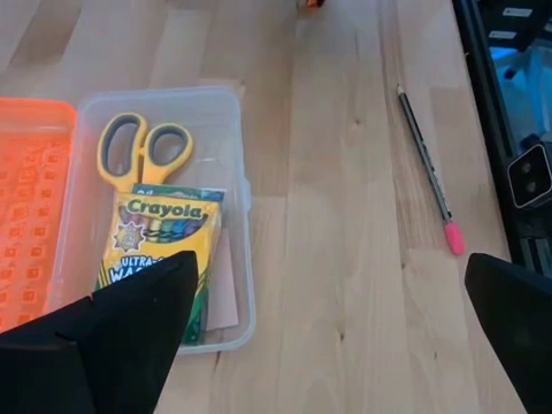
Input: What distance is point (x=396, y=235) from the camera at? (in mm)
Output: 309mm
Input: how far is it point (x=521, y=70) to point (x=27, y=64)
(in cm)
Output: 161.3cm
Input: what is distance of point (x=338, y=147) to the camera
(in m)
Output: 0.347m
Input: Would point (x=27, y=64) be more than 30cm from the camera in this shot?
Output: yes
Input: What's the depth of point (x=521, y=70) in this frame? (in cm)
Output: 138.7cm
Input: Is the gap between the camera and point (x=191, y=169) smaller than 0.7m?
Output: yes
